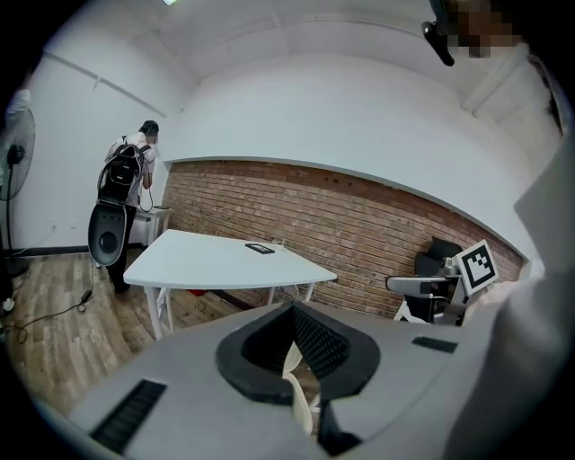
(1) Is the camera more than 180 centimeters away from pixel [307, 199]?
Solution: no
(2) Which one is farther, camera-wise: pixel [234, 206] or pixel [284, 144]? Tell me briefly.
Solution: Probably pixel [234, 206].
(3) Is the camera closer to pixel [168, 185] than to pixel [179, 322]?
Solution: no
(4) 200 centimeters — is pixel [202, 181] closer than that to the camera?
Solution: yes
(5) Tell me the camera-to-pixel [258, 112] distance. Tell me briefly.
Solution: I'd estimate 105 centimeters.
